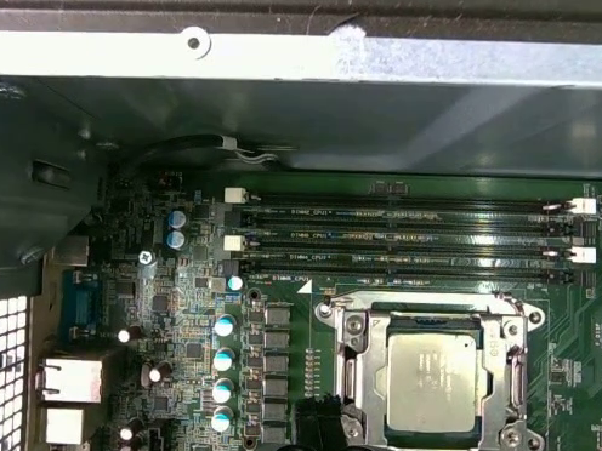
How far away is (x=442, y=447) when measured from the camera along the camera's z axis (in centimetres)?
21.3

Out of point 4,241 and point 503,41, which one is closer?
point 503,41

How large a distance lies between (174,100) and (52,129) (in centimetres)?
3.7

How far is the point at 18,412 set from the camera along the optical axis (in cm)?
17.4

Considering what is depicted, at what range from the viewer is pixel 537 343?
0.22 meters

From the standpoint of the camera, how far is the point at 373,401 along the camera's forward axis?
20.9 centimetres

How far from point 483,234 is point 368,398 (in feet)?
0.29

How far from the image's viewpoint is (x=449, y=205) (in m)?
0.22

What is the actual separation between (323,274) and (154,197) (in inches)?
3.33

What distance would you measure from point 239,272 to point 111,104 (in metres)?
0.10

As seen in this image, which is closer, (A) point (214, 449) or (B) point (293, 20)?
(B) point (293, 20)

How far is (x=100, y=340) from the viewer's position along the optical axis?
0.21m

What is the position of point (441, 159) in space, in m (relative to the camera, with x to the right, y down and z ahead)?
(0.054, -0.026, 0.188)

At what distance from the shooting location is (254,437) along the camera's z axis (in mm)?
212

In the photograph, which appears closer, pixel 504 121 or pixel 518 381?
pixel 504 121

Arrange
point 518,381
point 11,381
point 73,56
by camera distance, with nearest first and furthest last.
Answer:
1. point 73,56
2. point 11,381
3. point 518,381

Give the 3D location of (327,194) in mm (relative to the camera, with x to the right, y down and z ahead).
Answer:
(12, -14, 218)

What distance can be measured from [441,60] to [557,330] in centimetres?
19.0

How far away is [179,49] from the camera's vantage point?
0.232 feet

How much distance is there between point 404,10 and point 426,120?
0.07 m

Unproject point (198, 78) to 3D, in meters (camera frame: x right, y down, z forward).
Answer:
(-0.016, -0.022, 0.072)

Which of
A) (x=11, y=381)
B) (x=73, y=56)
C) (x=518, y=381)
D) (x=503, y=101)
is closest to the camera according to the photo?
(x=73, y=56)

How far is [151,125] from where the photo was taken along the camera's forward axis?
15.0 cm
